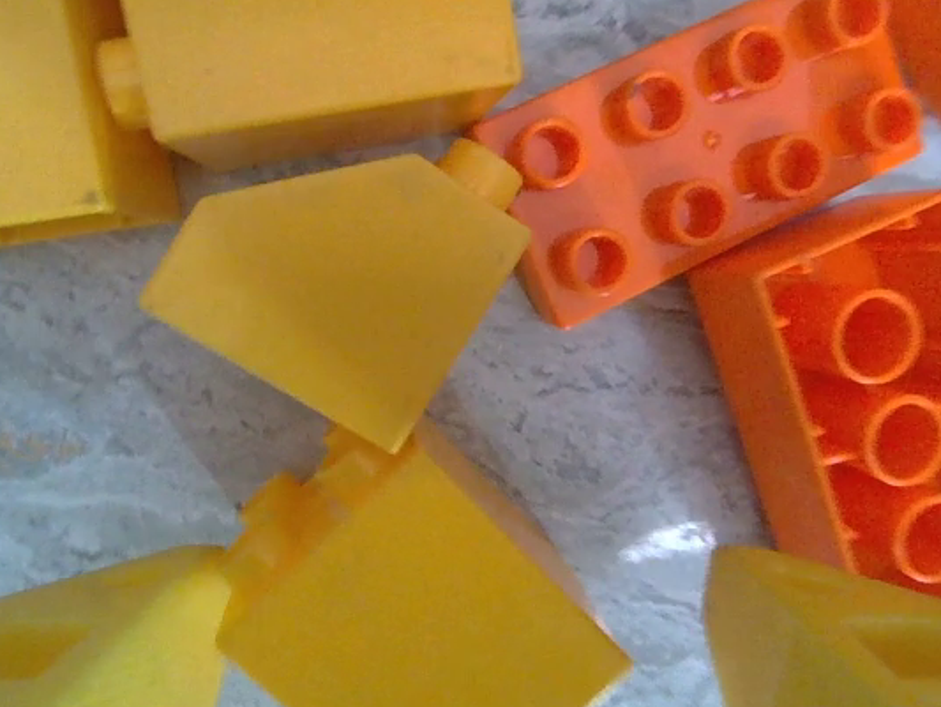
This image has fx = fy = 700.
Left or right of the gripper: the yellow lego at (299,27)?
Going by the photo, left.
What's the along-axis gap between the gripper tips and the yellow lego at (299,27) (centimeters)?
Around 0.6 centimetres forward.
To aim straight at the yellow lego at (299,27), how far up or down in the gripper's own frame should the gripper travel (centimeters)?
Target offset 6.9 centimetres up.
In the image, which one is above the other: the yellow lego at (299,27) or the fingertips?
The yellow lego at (299,27) appears above the fingertips in the image.
